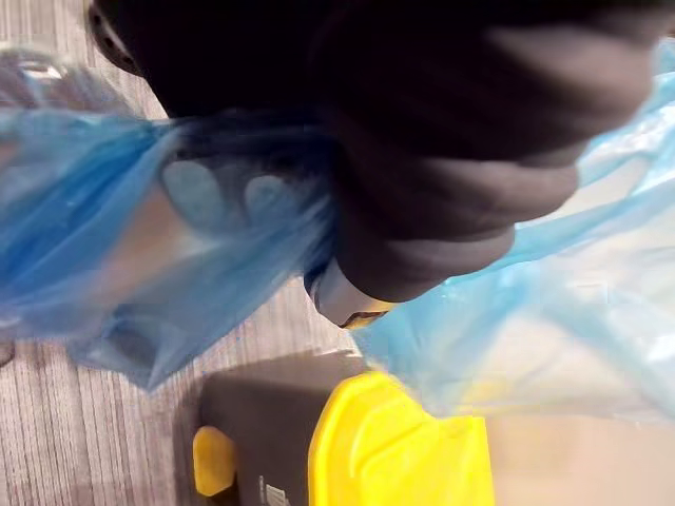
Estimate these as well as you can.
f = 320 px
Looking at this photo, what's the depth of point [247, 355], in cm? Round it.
Roughly 68 cm.
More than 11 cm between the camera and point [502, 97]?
No.
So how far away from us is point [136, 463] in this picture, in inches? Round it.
Roughly 21 in.
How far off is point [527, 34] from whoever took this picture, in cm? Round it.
Roughly 4 cm.
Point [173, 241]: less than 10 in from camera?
Yes.
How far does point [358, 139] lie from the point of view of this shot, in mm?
Roughly 62 mm.
